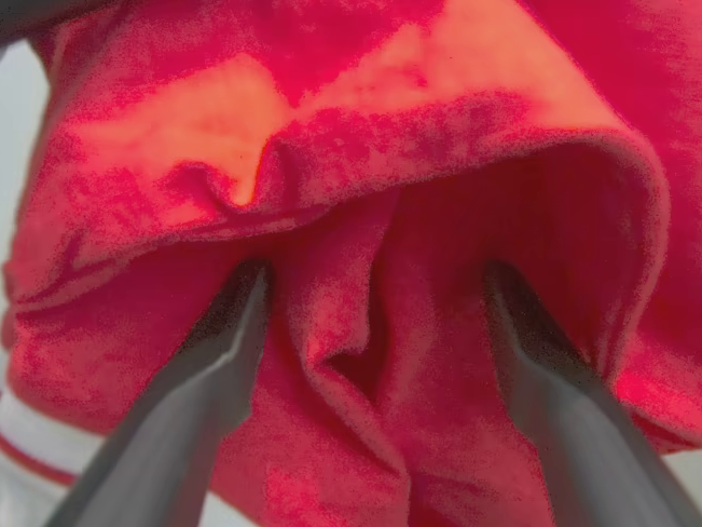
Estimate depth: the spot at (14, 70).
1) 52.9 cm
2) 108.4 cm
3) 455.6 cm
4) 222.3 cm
1
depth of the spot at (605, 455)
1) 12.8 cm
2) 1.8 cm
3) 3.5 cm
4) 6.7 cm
4
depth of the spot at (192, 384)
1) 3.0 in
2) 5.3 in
1
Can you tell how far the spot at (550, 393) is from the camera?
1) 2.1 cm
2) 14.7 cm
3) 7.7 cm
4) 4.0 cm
3
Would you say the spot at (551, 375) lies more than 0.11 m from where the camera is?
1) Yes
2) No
2
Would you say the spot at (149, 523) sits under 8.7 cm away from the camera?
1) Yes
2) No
1
